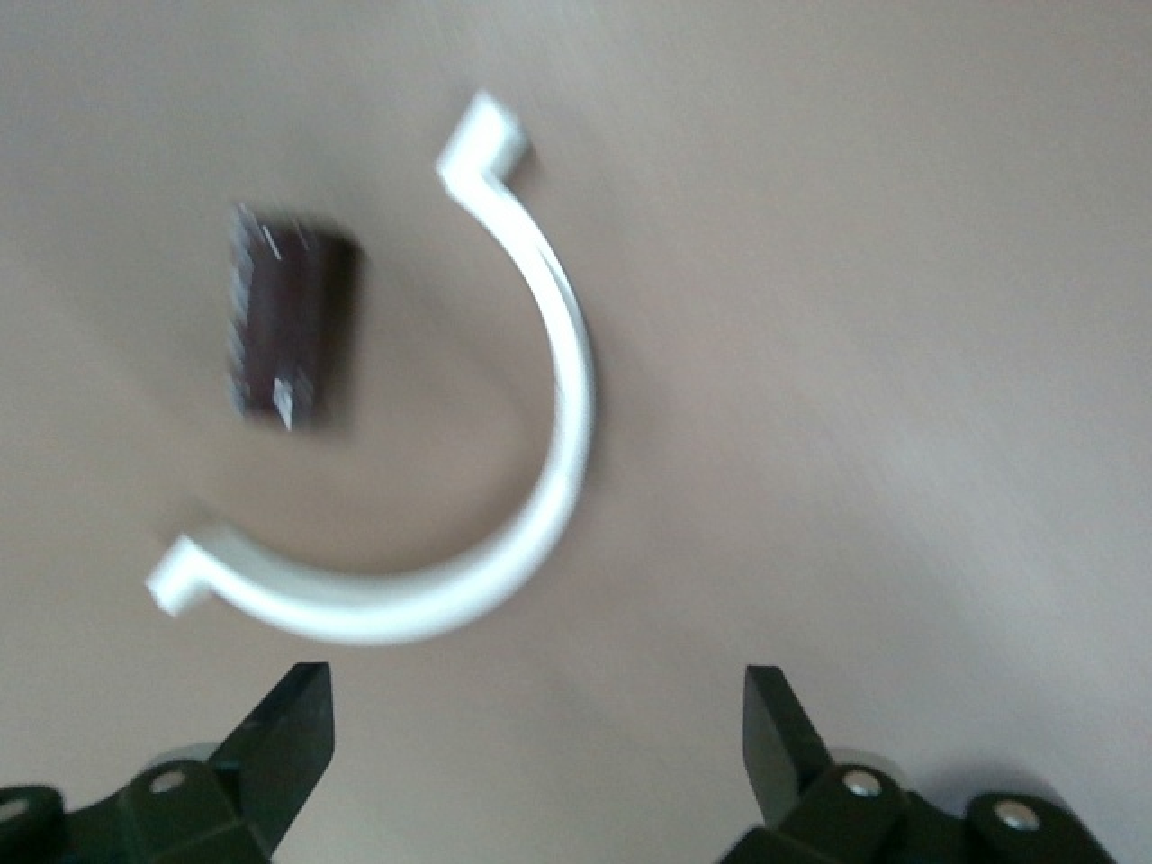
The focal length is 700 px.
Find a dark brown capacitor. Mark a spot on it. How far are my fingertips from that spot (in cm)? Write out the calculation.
Where the fingertips would meet: pixel (537, 703), depth ≈ 16.4 cm
Dark brown capacitor: pixel (294, 269), depth ≈ 20.5 cm
Ahead = object depth − fingertip depth = 20.5 − 16.4 = 4.1 cm
Right of the fingertips ≈ -7.5 cm
Down from the fingertips ≈ -11.3 cm
Distance = √(ahead² + right² + down²) = √(4.1² + (-7.5)² + (-11.3)²) = 14.2 cm
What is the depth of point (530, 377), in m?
0.230
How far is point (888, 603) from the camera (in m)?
0.239
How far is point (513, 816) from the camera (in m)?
0.277
